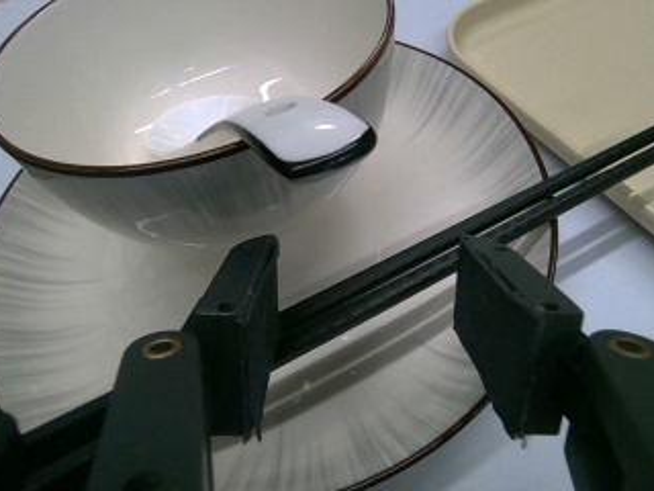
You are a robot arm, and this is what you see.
How far from the camera would you say the black chopsticks at (542,185) is?
=> roughly 12.2 cm
How far from the camera would you say the bowl at (184,93) is?
=> roughly 16.7 cm
How far from the camera would you say the plate at (74,338) is?
=> roughly 14.2 cm
How far from the camera would you say the spot at (56,168) is?
=> roughly 9.5 cm
How far from the camera would you say the spot at (552,150) is?
=> roughly 17.5 cm
How far from the camera would you say the spot at (84,211) is?
=> roughly 11.0 cm
How far is the spot at (240,340) from me, looking through this camera?
=> roughly 6.7 cm
What's the as-the-crow-flies distance from the spot at (39,195) to the bowl at (184,93)?
=> roughly 6.5 cm
